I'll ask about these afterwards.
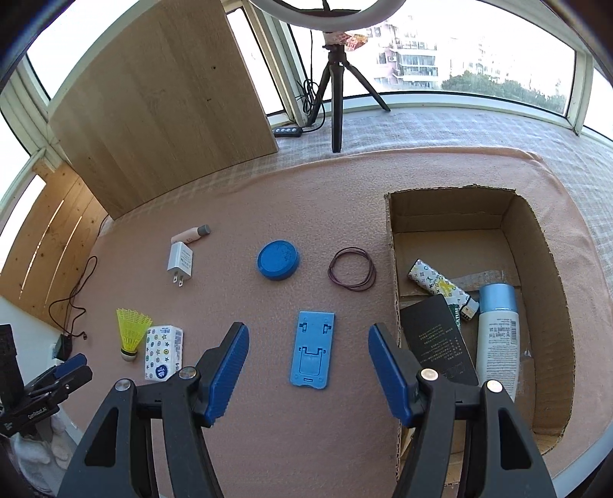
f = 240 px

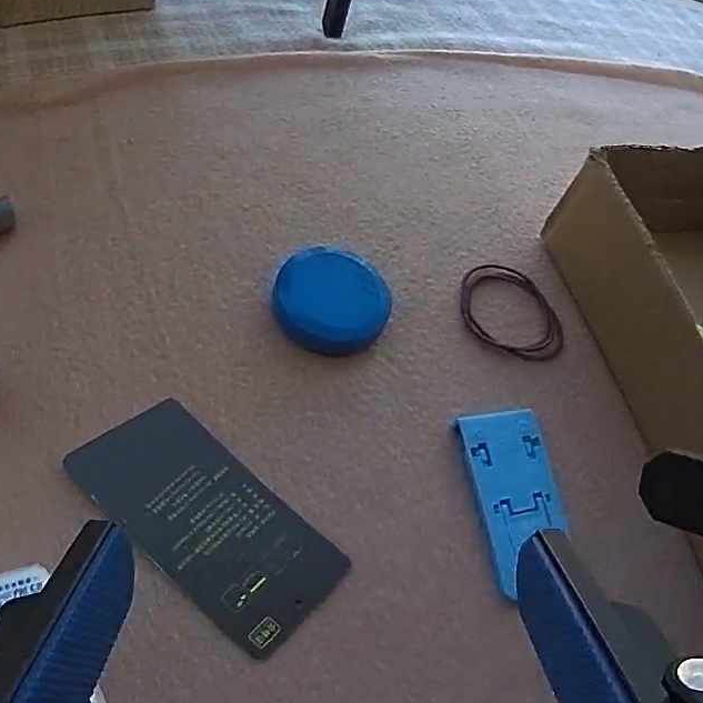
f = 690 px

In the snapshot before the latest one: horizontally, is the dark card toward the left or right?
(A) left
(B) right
B
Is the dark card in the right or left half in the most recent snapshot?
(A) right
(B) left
B
